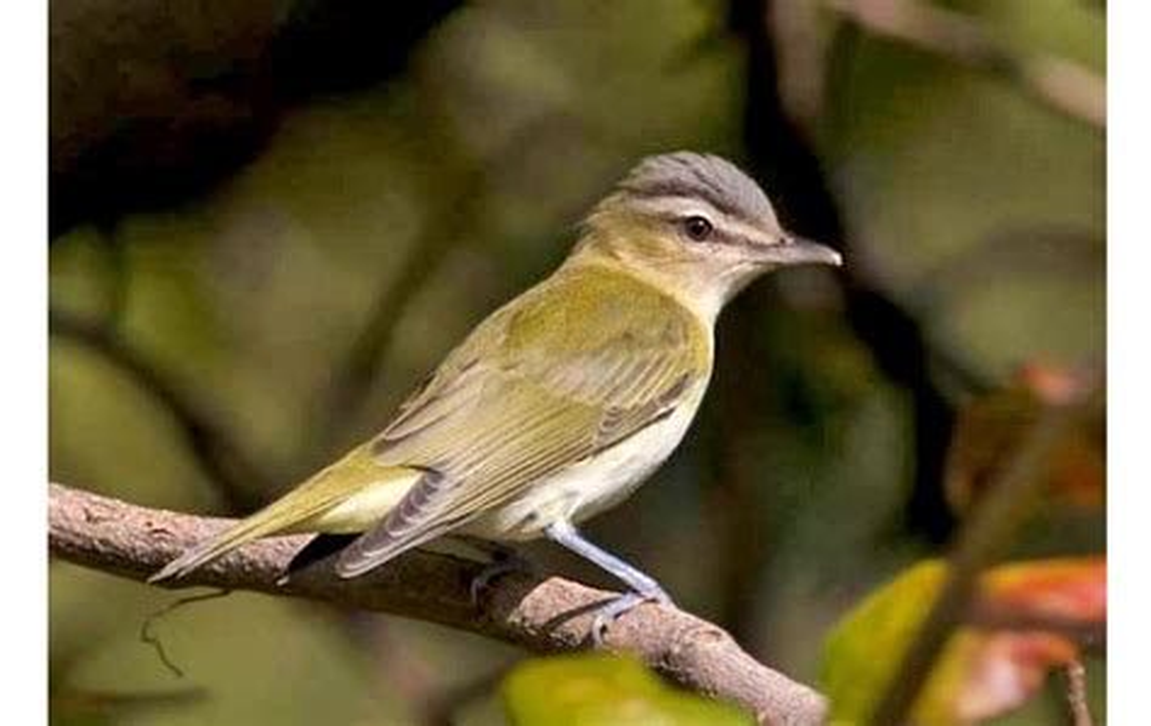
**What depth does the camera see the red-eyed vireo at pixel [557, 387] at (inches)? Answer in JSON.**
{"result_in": 19.3}

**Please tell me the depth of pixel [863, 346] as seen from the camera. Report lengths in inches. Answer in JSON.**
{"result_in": 18.8}

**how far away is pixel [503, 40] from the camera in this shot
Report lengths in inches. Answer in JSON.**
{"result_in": 19.3}

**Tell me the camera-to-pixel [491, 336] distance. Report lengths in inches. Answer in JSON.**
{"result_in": 19.3}

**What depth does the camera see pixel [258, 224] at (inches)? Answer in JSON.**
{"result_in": 19.8}

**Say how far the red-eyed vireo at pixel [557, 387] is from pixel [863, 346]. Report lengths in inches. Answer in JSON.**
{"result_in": 2.0}

